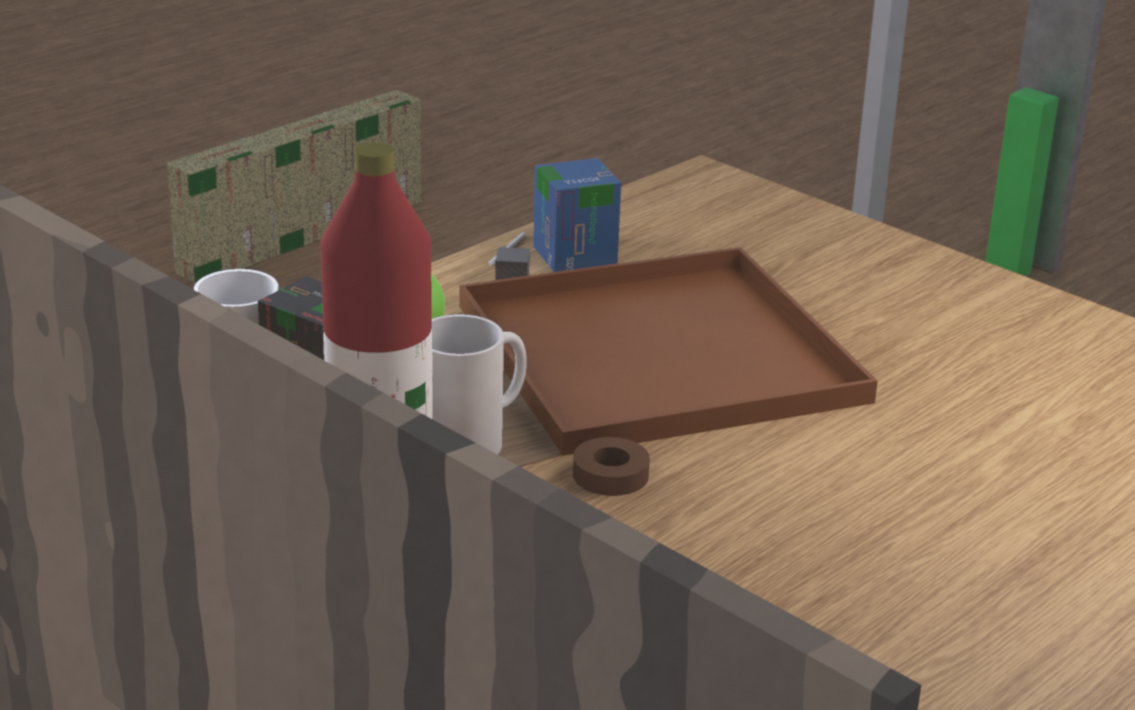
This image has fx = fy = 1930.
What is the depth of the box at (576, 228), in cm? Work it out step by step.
Actual size ~ 11.3 cm
Edges: (576, 268), (578, 160)
Apparent size = sqrt((578 - 576)**2 + (268 - 160)**2) = 108 px
Depth = focal length * actual size / apparent size = 1930 * 11.3 / 108 = 201.9 cm
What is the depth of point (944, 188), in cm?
430.1
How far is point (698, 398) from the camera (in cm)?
179.8
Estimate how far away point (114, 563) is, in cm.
137.1
